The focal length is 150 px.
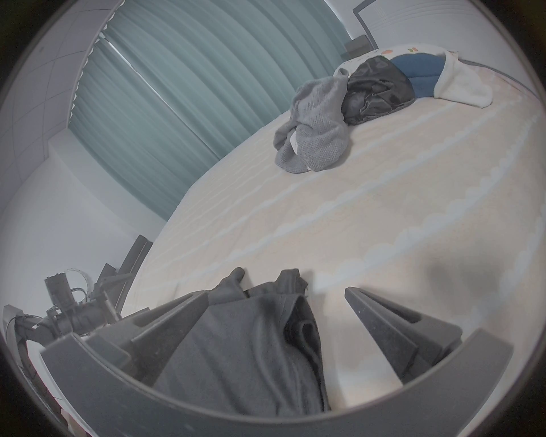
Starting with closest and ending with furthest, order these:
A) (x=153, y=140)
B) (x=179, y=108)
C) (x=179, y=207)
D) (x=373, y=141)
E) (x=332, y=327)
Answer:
(x=332, y=327)
(x=373, y=141)
(x=179, y=207)
(x=179, y=108)
(x=153, y=140)

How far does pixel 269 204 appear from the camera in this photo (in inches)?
9.72

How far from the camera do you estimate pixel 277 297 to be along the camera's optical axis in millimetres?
112

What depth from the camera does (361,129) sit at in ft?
0.735

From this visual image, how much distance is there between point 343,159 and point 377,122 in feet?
0.413

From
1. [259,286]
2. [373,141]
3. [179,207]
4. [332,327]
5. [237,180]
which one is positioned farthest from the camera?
[179,207]

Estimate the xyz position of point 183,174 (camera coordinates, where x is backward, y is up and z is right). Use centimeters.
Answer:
(-160.6, 55.0, -110.5)

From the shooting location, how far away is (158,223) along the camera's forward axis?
208.1 centimetres

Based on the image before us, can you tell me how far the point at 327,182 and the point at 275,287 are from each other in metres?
0.150

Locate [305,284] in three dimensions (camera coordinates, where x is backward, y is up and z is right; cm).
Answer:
(-12.4, -5.8, 2.9)

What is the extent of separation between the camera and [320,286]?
11.8 cm

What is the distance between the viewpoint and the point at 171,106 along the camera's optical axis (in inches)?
41.03

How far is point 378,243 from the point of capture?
0.108 meters

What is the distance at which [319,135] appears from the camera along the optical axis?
0.630ft

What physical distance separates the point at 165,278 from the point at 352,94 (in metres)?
0.641

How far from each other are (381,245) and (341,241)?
37 mm

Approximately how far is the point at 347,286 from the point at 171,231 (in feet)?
2.534

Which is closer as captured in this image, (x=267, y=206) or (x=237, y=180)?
(x=267, y=206)

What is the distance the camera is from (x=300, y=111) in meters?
0.229

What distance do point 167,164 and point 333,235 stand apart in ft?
6.625

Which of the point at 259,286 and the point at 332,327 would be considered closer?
the point at 332,327

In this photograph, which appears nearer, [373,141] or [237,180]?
[373,141]

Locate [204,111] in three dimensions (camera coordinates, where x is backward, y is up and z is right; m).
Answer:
(-1.126, 1.016, -0.649)
